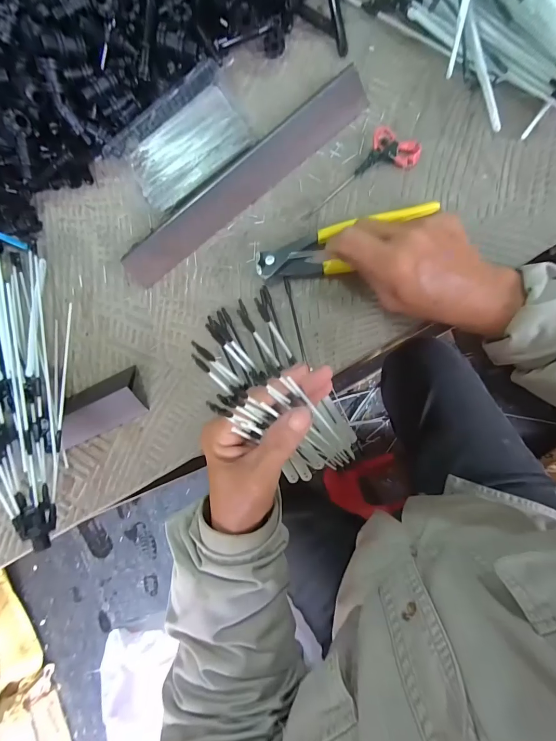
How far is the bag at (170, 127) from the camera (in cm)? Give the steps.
Edge pixels: (105, 158), (216, 65)
Physical span ~ 15.0 cm
Apparent span = sqrt((216 - 105)**2 + (158 - 65)**2) = 145 px
Focal length ~ 350 px
Distance from the camera = focal length * physical span / apparent span = 350 * 15.0 / 145 = 36.2 cm
